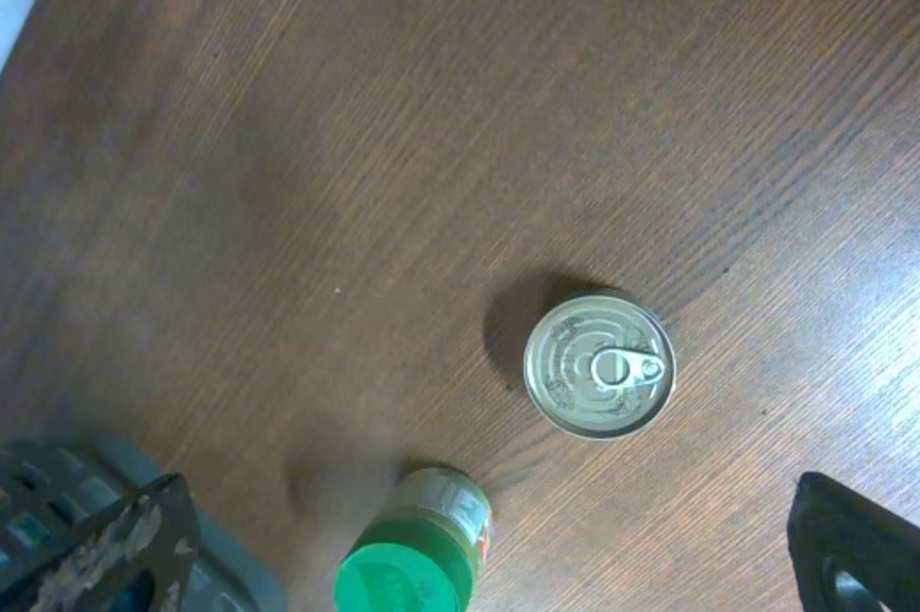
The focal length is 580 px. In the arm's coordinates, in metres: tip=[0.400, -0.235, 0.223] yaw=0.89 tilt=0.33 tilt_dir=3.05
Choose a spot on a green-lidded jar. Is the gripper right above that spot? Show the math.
Green-lidded jar: at (409, 568)
Spot straight below the gripper: (574, 303)
Gap right in the image ≈ -0.073 m
Gap up in the image ≈ -0.123 m
Image right, in the arm's axes = (cos(yaw), sin(yaw)) = (cos(0.89), sin(0.89)) = (0.629, 0.777)
Image up, in the arm's axes = (-sin(yaw), cos(yaw)) = (-0.777, 0.629)
Move = gap right × image right + gap up × image up = -0.073 × (0.629, 0.777) + (-0.123) × (-0.777, 0.629) = (0.050, -0.134) m
New position = tip + move = (0.400, -0.235) + (0.050, -0.134) = (0.450, -0.369) m
Distance to move = √(0.050² + (-0.134)²) = 0.143 m
Lined up (within 0.02 m)? 0.143 ≥ 0.02, so no
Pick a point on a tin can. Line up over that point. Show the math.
Tin can: at (598, 367)
Spot straight below the gripper: (574, 303)
Gap right in the image ≈ 0.013 m
Gap up in the image ≈ -0.032 m
Image right, in the arm's axes = (cos(yaw), sin(yaw)) = (cos(0.89), sin(0.89)) = (0.629, 0.777)
Image up, in the arm's axes = (-sin(yaw), cos(yaw)) = (-0.777, 0.629)
Move = gap right × image right + gap up × image up = 0.013 × (0.629, 0.777) + (-0.032) × (-0.777, 0.629) = (0.033, -0.010) m
New position = tip + move = (0.400, -0.235) + (0.033, -0.010) = (0.433, -0.245) m
Distance to move = √(0.033² + (-0.010)²) = 0.034 m
Lined up before moving (within 0.02 m)? 0.034 ≥ 0.02, so no
